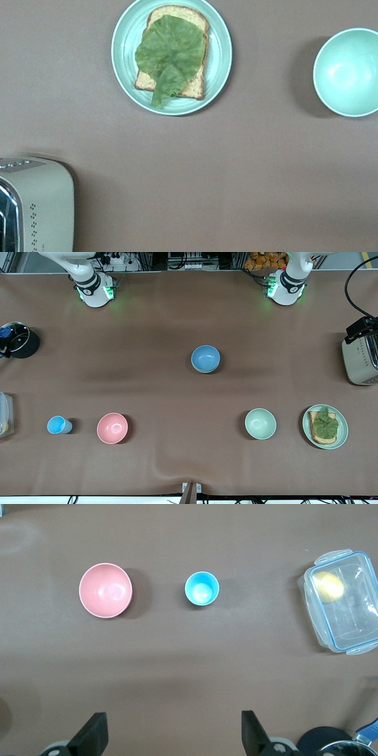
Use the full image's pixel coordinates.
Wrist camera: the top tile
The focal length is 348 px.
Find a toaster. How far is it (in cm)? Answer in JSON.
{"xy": [4, 247], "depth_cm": 46.7}
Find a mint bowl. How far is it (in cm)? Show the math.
Position in the image: (356, 72)
Edges: (356, 28), (356, 116)
Span in pixels = 116 - 28 = 88 px
Real span: about 13.7 cm
Distance = focal length * real span / span in pixels = 348 * 13.7 / 88 = 54.2 cm
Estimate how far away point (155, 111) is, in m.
0.584
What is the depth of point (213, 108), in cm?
60.6
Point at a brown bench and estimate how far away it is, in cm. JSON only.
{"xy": [237, 202], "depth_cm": 63.1}
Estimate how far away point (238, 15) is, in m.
0.580
